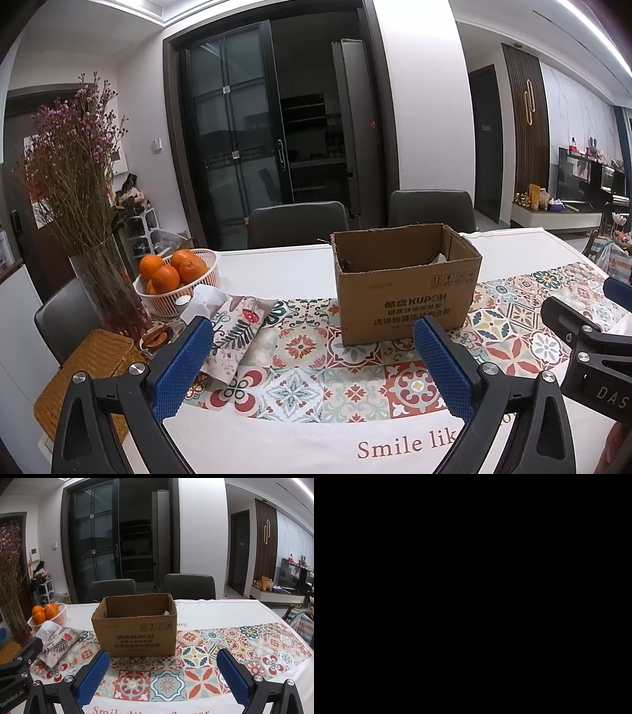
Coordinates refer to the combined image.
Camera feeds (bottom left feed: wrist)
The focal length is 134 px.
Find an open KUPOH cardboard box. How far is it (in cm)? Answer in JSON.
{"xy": [136, 633], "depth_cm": 34.8}
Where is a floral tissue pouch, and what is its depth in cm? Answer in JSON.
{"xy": [57, 647], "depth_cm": 34.6}
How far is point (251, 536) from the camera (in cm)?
200.9
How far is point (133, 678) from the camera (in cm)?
32.8
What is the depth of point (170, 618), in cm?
33.0
